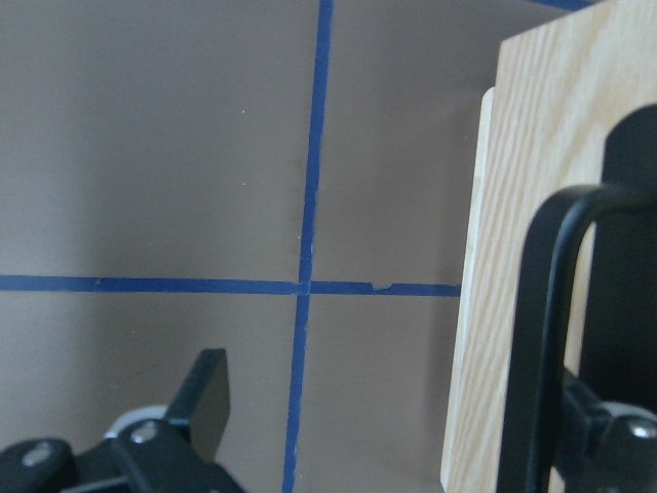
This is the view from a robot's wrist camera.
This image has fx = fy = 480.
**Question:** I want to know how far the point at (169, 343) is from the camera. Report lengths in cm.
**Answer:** The depth is 34.2 cm.

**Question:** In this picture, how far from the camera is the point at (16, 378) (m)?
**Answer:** 0.318 m, roughly.

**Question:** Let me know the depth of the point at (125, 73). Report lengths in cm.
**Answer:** Close to 30.6 cm.

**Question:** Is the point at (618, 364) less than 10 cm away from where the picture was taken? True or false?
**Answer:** false

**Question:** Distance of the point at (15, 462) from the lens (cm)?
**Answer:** Estimated at 9.0 cm.

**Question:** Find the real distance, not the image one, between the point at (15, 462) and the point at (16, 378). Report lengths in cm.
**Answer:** Roughly 27.9 cm in a straight line.

